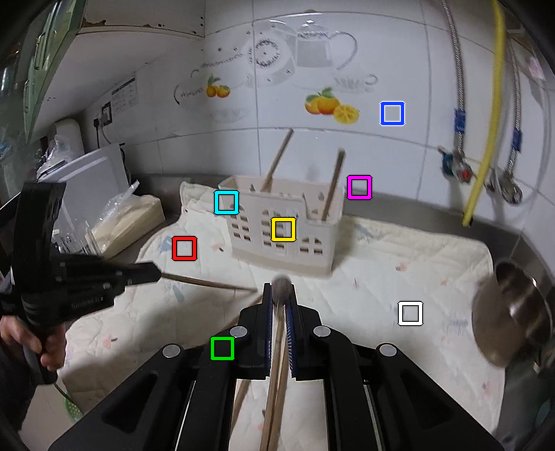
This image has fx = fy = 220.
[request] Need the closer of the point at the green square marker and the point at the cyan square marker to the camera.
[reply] the point at the green square marker
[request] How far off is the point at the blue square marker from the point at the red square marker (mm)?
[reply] 485 millimeters
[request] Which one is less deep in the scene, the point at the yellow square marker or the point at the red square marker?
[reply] the point at the yellow square marker
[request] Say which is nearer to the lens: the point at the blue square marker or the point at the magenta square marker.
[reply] the point at the blue square marker
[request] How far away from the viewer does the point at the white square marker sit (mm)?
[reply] 267 millimeters
